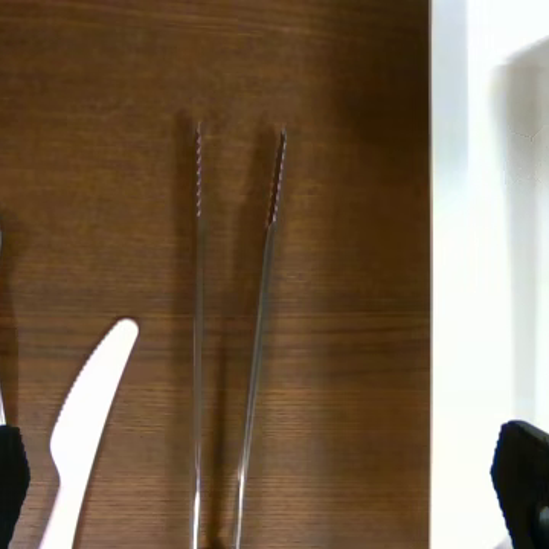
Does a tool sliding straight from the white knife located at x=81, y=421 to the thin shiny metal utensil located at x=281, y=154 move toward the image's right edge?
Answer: yes
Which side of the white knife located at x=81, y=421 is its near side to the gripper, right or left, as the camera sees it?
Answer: right
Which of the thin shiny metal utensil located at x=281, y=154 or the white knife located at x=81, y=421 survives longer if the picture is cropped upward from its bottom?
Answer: the thin shiny metal utensil
